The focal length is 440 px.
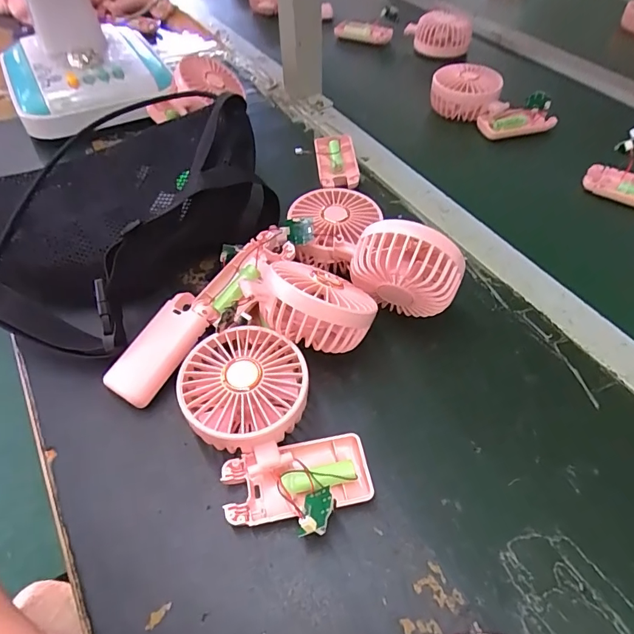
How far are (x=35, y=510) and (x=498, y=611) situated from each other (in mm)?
1233

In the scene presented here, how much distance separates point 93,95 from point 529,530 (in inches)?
23.84

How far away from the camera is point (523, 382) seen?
339 millimetres

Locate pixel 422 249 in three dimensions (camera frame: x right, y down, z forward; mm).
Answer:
(76, -48, 315)

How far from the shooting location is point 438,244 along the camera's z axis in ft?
1.035

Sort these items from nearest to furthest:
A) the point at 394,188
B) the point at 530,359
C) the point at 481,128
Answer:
the point at 530,359 → the point at 394,188 → the point at 481,128

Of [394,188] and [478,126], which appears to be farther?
[478,126]

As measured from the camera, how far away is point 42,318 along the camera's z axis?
353 mm

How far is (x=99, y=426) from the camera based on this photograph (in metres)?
0.320

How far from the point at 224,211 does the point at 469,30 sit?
0.476 m

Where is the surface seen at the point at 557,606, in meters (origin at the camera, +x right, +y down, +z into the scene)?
(0.140, 0.168, 0.254)

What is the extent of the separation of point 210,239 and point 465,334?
0.244 metres

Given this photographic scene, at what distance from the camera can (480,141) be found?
1.858ft

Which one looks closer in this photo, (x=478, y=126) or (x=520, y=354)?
(x=520, y=354)

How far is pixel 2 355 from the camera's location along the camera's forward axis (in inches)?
43.39

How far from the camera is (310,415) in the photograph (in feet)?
1.063

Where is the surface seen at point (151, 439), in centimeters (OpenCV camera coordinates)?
(-12.0, 8.8, 31.6)

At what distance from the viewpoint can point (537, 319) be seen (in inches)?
14.66

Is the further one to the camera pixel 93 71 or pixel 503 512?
pixel 93 71

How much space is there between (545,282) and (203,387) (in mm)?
302

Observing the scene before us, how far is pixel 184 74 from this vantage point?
20.25 inches

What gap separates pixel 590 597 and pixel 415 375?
0.170m

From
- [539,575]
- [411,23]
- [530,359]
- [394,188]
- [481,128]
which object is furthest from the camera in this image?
[411,23]
